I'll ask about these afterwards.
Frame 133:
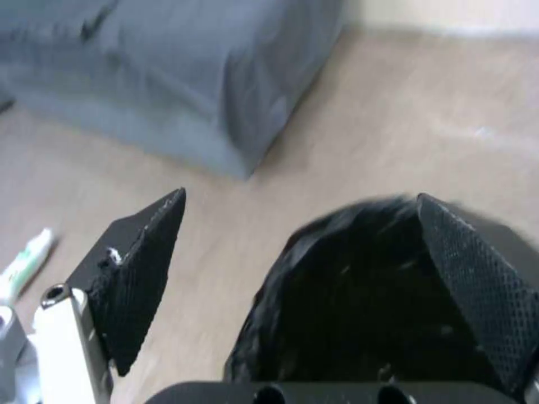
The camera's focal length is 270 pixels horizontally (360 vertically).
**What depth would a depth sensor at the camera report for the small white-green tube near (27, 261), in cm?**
About 66.3 centimeters.

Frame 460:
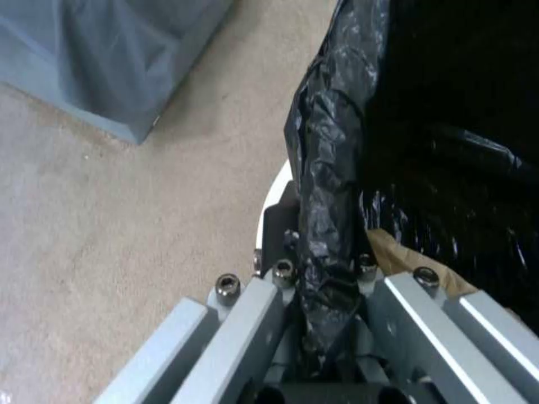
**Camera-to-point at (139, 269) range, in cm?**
About 47.8 centimeters.

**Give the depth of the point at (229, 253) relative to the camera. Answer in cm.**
About 48.4 centimeters.

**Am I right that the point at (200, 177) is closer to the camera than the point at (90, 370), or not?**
No.

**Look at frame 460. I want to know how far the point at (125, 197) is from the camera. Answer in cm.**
About 53.2 centimeters.

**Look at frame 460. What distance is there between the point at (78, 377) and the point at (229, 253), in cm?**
About 27.0 centimeters.

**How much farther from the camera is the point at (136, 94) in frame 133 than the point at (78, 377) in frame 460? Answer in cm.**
27.5 centimeters.

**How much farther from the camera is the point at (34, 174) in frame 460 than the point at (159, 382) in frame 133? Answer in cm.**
8.4 centimeters.

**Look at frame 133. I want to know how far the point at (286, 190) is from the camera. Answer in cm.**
About 67.6 centimeters.

